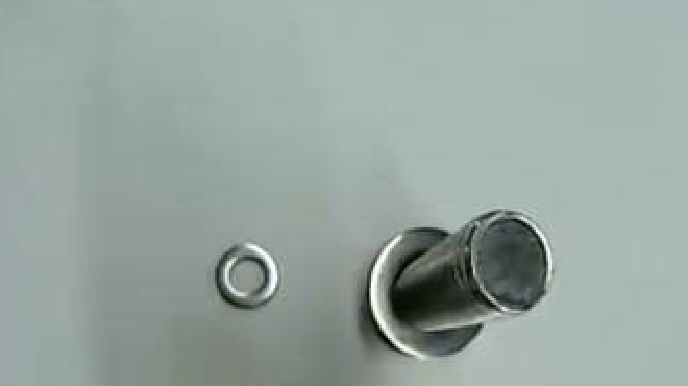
Estimate the small washer @ (244, 253)'s real width, not how big it looks in the image. Answer in centimetres. Just the number.
1.9
For this image, determine the depth of the small washer @ (244, 253). Answer in centimetres. Just the number.
13.7
